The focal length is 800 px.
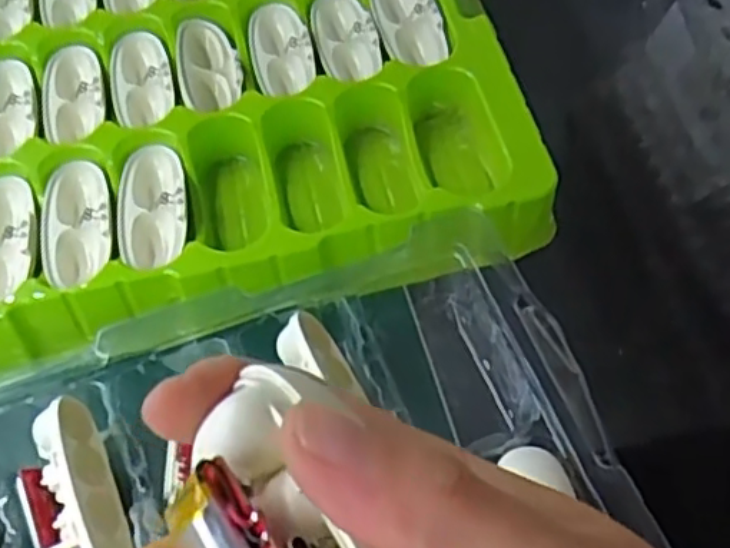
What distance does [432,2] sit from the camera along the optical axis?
1.210ft

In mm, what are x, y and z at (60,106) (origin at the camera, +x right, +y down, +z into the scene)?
(-137, -75, 366)

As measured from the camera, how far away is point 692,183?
1.00 m

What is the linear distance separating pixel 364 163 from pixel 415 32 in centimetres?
6.9

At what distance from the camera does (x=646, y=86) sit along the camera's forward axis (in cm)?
115.8

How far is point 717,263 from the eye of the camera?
0.92 metres

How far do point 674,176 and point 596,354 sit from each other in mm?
247

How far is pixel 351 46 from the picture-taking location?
0.37m

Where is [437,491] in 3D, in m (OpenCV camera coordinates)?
(0.011, 0.032, 0.116)

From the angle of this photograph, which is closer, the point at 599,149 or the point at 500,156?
the point at 500,156

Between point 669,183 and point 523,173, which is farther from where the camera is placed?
point 669,183

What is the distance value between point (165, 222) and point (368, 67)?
0.12 metres

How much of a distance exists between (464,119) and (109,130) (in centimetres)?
15.1

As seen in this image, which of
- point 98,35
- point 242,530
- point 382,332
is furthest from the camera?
point 98,35

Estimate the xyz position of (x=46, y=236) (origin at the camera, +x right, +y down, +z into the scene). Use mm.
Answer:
(-127, -15, 321)

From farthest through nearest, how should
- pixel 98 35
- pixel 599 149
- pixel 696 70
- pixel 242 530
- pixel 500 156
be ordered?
pixel 599 149
pixel 696 70
pixel 98 35
pixel 500 156
pixel 242 530

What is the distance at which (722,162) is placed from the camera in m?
0.98

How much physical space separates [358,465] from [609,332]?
1.00 m

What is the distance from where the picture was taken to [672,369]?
100.0 cm

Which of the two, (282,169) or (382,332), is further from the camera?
(282,169)

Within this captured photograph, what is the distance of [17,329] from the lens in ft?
0.96

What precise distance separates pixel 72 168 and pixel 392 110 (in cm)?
13.8

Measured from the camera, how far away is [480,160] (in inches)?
13.42
